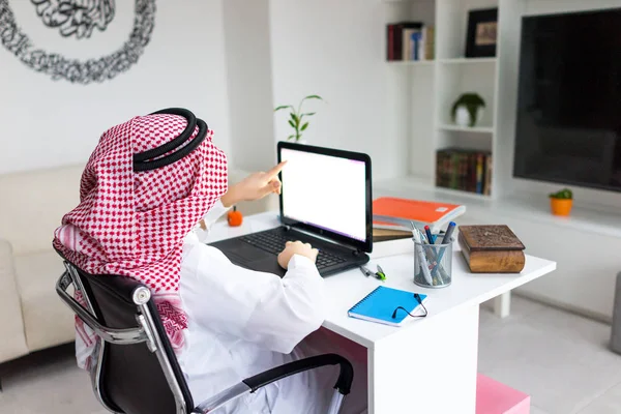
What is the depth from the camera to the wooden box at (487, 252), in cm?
162.3
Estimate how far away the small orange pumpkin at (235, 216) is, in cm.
219.7
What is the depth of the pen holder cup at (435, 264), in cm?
154.5
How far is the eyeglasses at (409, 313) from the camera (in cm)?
138.6
